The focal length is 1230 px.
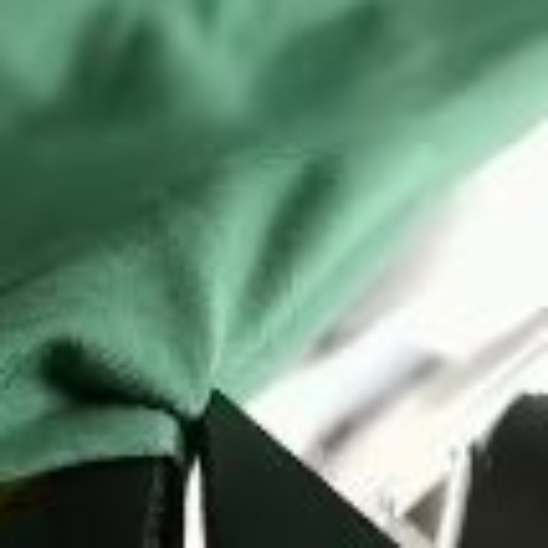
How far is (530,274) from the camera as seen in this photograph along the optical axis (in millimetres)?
788

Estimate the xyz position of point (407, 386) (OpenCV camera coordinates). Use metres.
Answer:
(0.071, 0.060, 0.670)

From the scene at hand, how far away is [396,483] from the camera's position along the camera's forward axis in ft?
2.121

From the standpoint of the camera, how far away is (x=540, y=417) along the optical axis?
0.743 metres

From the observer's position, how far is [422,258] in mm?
631

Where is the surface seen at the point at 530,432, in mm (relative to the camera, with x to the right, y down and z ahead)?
(149, 93, 734)

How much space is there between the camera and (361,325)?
1.917 ft

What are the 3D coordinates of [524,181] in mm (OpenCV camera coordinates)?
(146, -54, 731)

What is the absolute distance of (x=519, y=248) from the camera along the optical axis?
2.451ft

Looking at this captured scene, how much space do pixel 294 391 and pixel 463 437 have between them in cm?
19.6

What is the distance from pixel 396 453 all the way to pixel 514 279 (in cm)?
15.4

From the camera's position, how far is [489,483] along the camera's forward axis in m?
0.731

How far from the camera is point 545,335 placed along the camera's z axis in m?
0.843

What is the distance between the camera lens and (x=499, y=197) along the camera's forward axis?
704mm
